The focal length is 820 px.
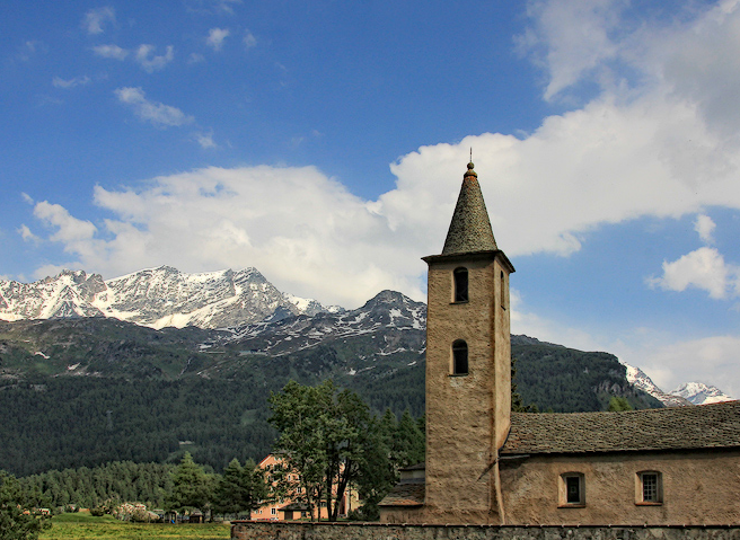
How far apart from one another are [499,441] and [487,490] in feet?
7.36

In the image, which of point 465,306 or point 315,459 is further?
point 315,459

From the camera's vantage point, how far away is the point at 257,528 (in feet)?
102

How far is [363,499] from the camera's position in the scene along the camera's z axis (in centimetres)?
6113

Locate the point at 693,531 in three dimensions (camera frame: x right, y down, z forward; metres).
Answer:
(10.64, 8.63, 26.84)

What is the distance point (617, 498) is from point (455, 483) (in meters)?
6.57

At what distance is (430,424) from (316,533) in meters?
7.63

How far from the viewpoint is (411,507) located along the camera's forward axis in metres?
34.7

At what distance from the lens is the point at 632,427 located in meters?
34.8

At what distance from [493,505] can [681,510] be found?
735cm

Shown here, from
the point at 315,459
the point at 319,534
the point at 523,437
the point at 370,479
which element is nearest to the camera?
the point at 319,534

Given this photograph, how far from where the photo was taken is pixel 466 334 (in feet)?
118

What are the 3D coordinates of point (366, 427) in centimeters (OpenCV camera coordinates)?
(-24, 972, 5005)

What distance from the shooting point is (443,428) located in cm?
3501

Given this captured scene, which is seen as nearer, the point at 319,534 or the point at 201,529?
the point at 319,534

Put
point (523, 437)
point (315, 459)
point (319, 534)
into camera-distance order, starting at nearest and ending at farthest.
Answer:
1. point (319, 534)
2. point (523, 437)
3. point (315, 459)

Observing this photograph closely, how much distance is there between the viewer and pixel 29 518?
735 inches

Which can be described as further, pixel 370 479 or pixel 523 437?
pixel 370 479

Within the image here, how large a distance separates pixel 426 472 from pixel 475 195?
12884 millimetres

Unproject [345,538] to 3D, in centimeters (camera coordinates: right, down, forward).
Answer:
(-89, 987, 2982)

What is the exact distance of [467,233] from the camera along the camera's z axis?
37.4 m

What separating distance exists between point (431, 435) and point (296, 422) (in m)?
12.8

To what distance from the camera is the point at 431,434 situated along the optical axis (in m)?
35.2
